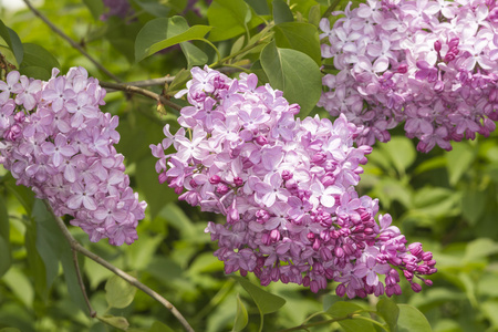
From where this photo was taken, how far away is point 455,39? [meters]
0.595 meters.
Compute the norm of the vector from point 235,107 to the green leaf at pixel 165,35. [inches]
3.9 inches.
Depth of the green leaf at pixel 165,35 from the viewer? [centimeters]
62.3 centimeters.
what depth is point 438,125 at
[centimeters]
63.1 centimeters.
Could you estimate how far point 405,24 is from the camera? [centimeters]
61.3 centimeters.
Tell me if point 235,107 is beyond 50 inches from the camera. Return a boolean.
False
